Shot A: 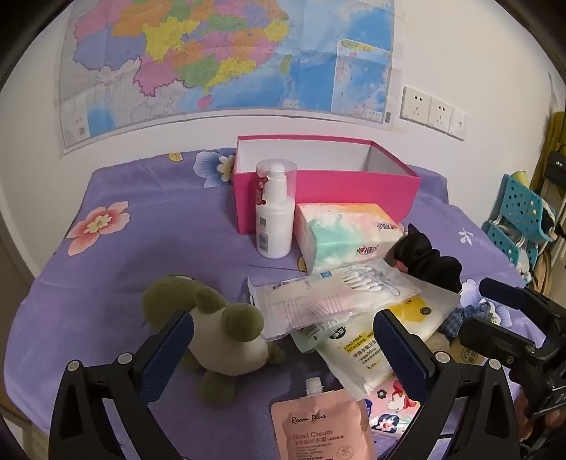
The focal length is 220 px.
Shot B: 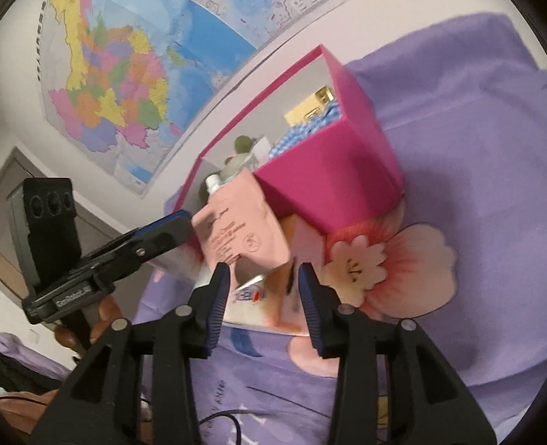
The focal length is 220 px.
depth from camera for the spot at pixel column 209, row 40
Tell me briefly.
Estimated at 23.2 cm.
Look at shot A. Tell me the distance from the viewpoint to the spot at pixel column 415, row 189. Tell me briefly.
29.1 cm, roughly.
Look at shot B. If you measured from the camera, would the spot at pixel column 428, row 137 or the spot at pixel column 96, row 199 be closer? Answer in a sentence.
That's the spot at pixel column 428, row 137.
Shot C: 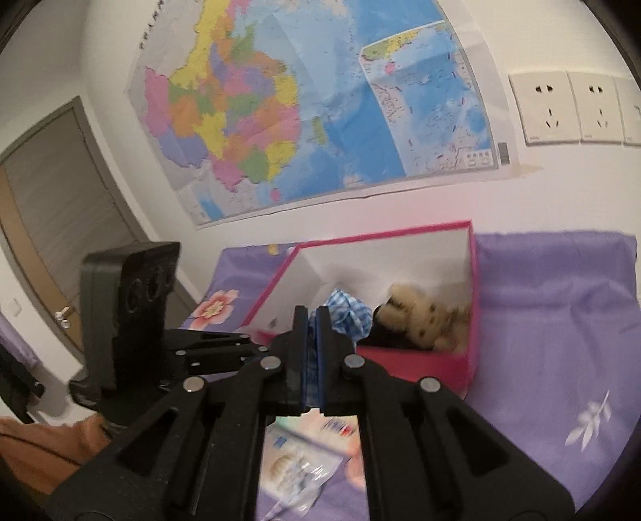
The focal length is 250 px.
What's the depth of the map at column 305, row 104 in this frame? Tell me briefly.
Around 31.8 cm.
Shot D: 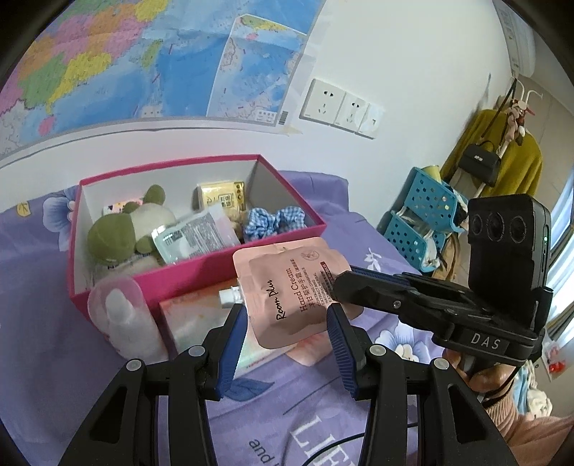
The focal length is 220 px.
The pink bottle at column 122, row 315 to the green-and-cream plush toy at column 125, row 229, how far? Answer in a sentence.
My estimate is 13.4 cm.
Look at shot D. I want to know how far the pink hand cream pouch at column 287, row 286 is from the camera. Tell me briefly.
Approximately 13.6 cm.
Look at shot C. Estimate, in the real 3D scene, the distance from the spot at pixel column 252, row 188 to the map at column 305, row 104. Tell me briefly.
approx 24.0 cm
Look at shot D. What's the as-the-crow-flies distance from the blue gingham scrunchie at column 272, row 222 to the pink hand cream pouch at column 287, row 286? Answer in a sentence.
It's about 14.4 cm.
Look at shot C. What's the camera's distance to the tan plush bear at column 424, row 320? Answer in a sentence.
It's 22.6 cm away.
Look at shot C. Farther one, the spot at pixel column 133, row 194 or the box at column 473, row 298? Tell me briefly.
the spot at pixel column 133, row 194
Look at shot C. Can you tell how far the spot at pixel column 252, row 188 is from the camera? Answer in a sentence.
I'd estimate 51.1 cm.
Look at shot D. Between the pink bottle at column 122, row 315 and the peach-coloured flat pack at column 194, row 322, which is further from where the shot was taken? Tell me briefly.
The peach-coloured flat pack, I'd say.
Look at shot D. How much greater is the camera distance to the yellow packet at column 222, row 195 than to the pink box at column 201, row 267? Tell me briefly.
Roughly 14.2 cm.
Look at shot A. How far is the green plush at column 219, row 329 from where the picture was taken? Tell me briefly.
Close to 12.7 cm.
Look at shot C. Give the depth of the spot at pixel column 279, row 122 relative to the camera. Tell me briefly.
Around 36.3 cm.
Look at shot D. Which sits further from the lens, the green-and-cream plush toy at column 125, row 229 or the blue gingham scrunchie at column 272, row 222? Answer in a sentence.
The more distant is the blue gingham scrunchie.
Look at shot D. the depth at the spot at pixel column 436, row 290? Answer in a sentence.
The camera is 14.4 cm from the spot at pixel column 436, row 290.
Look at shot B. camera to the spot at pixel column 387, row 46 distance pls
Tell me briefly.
Approximately 18.1 cm.
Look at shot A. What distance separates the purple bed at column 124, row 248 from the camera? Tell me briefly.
Around 26.5 cm.
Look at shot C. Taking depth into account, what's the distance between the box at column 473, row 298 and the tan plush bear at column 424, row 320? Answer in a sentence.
It's about 6.4 cm.
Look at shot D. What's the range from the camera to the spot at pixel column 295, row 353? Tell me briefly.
Roughly 23.1 cm.
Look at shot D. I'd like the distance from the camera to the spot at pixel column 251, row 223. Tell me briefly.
About 25.0 cm.
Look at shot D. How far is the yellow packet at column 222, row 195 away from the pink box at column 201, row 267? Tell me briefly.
Approximately 17.3 cm.
